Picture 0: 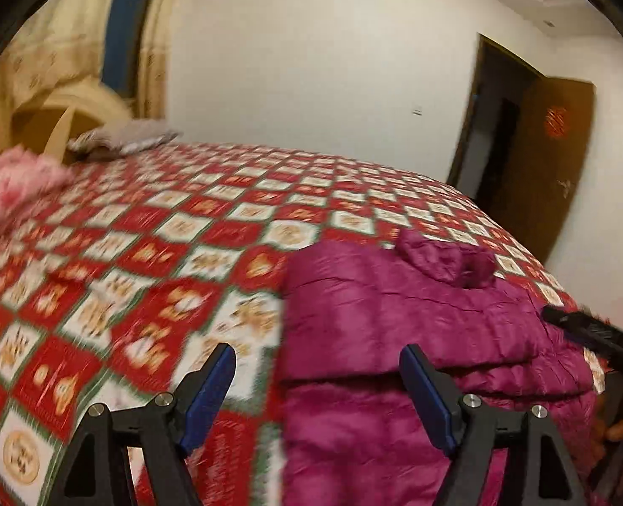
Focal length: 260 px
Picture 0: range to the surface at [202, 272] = 0.293 m.
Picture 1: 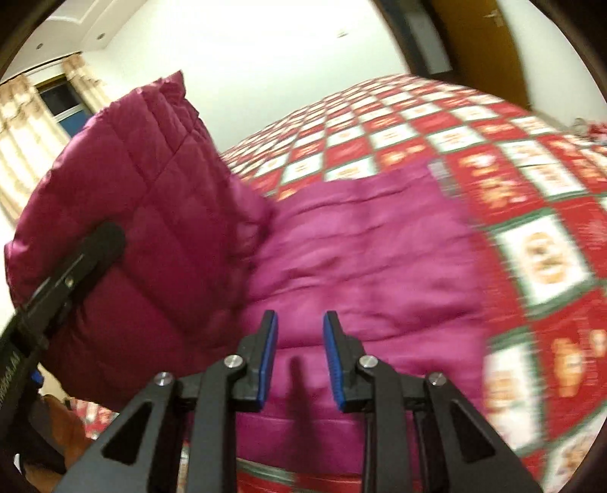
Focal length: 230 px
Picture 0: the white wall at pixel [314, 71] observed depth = 1.610 m.
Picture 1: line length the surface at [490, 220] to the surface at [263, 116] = 1.926 m.
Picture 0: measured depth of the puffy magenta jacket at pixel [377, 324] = 0.199 m.
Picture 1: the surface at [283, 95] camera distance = 1.490 m.
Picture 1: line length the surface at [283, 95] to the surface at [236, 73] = 0.424 m.
